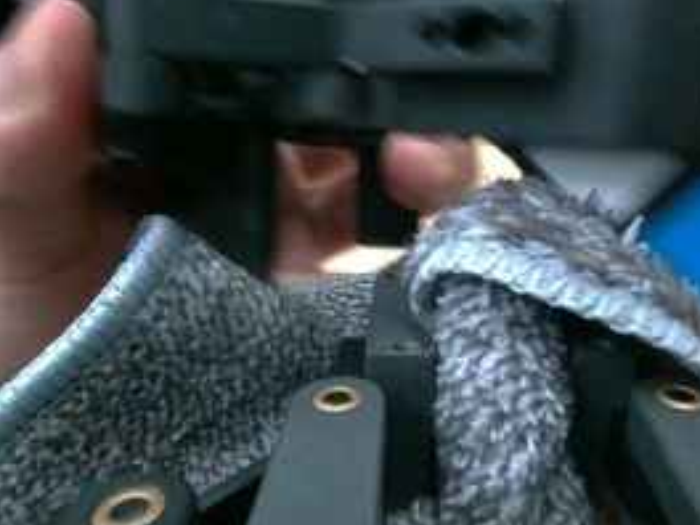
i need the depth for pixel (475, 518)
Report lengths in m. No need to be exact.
0.07
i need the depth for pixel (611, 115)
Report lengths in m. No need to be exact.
0.06
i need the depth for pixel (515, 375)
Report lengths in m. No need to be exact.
0.07
